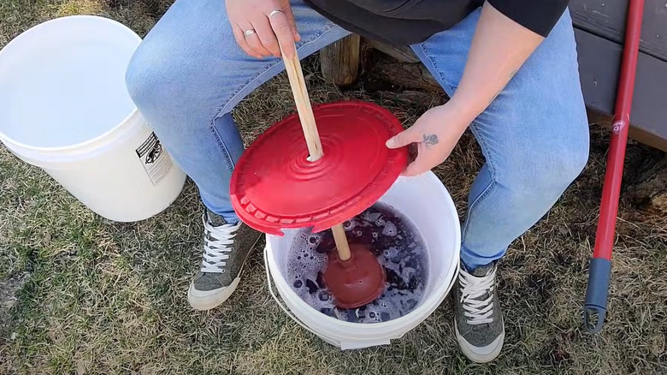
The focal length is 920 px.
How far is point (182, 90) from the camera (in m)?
1.406
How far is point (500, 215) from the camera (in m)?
1.450
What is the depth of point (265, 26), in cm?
131.4
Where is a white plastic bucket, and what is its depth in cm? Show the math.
Pixel: (440, 259)
Opposite edges: (297, 321), (457, 217)
Size in pixels = sqrt((457 - 297)**2 + (321 - 217)**2) = 191 px
True size ~ 31.6 cm
Depth = focal length * true size / size in pixels = 920 * 31.6 / 191 = 152.2 cm
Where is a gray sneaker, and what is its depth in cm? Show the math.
Pixel: (478, 314)
Opposite edges: (475, 270), (481, 362)
Size in pixels = sqrt((481 - 475)**2 + (362 - 270)**2) = 92 px
True size ~ 16.7 cm
Depth = focal length * true size / size in pixels = 920 * 16.7 / 92 = 167.0 cm
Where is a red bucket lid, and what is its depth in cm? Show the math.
Pixel: (322, 180)
Opposite edges: (233, 207), (401, 130)
Size in pixels = sqrt((401 - 233)**2 + (207 - 130)**2) = 185 px
True size ~ 26.9 cm
Depth = focal length * true size / size in pixels = 920 * 26.9 / 185 = 133.8 cm
